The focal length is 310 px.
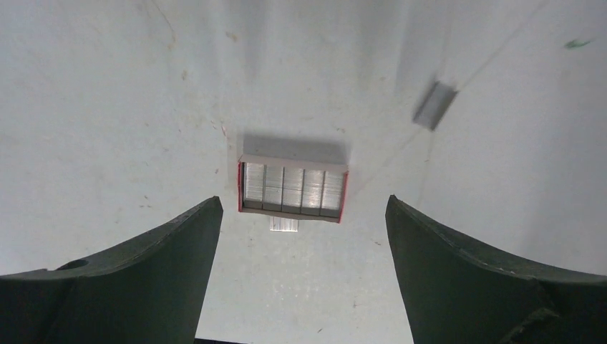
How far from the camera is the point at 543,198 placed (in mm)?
196

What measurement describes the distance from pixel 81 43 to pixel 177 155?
0.276ft

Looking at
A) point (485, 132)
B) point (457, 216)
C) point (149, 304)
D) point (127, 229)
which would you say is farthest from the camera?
point (127, 229)

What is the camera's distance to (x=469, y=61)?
170mm

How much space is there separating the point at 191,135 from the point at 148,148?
0.105ft

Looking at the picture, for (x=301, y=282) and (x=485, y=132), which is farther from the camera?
(x=301, y=282)

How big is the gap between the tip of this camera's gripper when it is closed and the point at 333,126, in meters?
0.06

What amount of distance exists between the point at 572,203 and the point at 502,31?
120 mm

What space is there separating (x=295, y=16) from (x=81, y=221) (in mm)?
213

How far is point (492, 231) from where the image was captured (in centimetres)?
20.7

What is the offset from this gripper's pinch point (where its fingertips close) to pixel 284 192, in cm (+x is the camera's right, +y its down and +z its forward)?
(-1.3, -0.3, 5.6)

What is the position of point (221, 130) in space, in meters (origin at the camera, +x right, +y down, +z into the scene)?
(-0.053, -0.027, 0.195)

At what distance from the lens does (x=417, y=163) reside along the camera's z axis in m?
0.19

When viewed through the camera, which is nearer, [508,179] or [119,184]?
[508,179]

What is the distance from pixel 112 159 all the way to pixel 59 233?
85 mm

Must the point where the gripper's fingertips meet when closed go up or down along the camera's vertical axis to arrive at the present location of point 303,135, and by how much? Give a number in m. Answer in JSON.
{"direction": "up", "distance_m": 0.040}

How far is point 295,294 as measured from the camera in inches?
9.45

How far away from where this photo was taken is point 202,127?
19.5 centimetres

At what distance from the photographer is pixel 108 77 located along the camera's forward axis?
7.40 inches

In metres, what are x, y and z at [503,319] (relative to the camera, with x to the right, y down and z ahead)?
(0.041, 0.031, 0.063)

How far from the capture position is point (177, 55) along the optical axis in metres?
0.18

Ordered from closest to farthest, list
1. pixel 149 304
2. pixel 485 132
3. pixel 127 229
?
1. pixel 149 304
2. pixel 485 132
3. pixel 127 229

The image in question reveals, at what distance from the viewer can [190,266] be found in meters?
0.11

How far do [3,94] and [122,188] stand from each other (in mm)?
91

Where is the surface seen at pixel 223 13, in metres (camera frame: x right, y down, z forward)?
(-0.046, -0.088, 0.170)

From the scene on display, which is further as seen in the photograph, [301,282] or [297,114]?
[301,282]

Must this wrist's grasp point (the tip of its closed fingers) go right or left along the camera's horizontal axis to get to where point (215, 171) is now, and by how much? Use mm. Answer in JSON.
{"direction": "left", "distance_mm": 59}
